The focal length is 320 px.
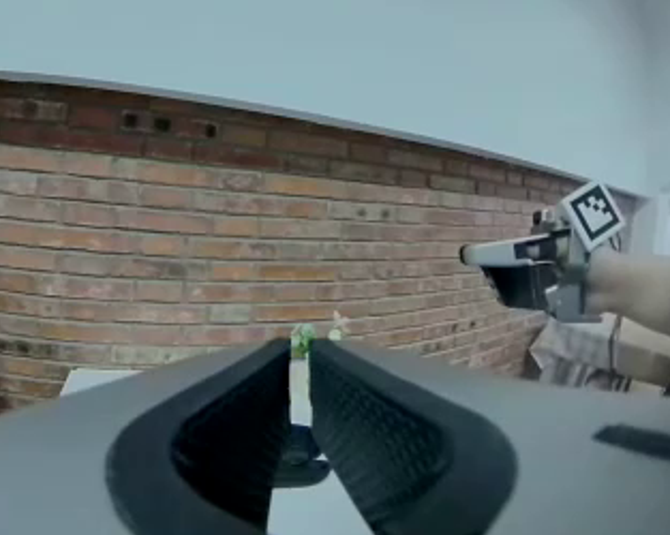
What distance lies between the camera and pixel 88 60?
41.3 cm

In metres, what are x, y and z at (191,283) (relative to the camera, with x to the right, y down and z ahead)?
(-0.356, 0.051, 0.772)

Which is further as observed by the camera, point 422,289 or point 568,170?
point 568,170

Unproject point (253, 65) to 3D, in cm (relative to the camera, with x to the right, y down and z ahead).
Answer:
(-16.3, -41.7, 56.4)

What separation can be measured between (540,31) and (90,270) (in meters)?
1.773

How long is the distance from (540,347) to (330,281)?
128.0 centimetres

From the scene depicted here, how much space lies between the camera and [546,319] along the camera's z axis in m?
1.674

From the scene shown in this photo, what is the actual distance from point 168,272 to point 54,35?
59.1 centimetres

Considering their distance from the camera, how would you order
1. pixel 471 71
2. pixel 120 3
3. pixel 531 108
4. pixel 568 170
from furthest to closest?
pixel 568 170, pixel 531 108, pixel 471 71, pixel 120 3

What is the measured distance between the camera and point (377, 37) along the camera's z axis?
0.679 meters

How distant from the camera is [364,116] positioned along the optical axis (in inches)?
28.31

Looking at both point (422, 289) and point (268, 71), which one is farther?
point (422, 289)

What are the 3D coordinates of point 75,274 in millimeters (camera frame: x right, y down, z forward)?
(-606, 50, 635)

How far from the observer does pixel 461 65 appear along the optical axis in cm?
82.9

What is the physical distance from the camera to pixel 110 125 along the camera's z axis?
57.6cm

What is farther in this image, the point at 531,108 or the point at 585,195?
the point at 531,108

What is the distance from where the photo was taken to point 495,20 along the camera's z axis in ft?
2.838

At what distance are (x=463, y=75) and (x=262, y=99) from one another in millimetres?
643

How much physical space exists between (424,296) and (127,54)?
44.13 inches

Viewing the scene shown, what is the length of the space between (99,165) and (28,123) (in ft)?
0.671

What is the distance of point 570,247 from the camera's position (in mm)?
344

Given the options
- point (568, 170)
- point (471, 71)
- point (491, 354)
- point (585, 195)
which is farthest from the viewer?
point (491, 354)

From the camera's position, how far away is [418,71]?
0.761 metres
